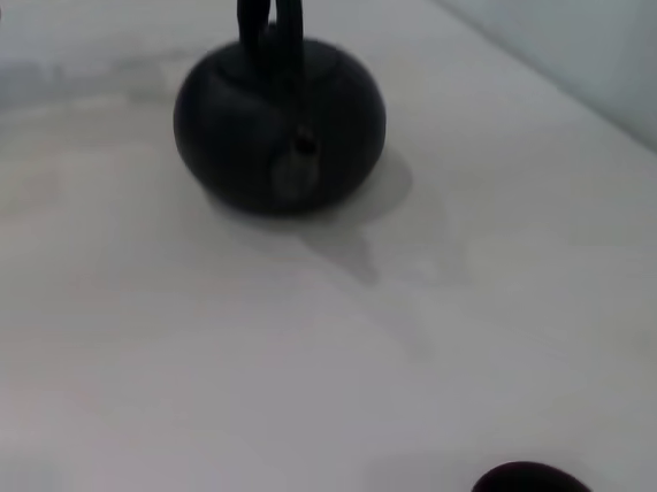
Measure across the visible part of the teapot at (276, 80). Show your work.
True size ≈ 10.9 cm
Edges: (176, 139), (334, 47)
Size in the image = √((334 − 176)² + (139 − 47)²) = 183 px
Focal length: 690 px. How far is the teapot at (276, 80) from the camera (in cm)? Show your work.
Distance from the camera = focal length × true size ÷ size in the image = 690 × 10.9 ÷ 183 = 41.1 cm
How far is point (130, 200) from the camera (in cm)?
43.9
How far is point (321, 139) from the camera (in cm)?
38.2
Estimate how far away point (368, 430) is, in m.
0.303
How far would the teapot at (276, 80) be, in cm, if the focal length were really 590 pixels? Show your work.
Distance from the camera = focal length × true size ÷ size in the image = 590 × 10.9 ÷ 183 = 35.1 cm
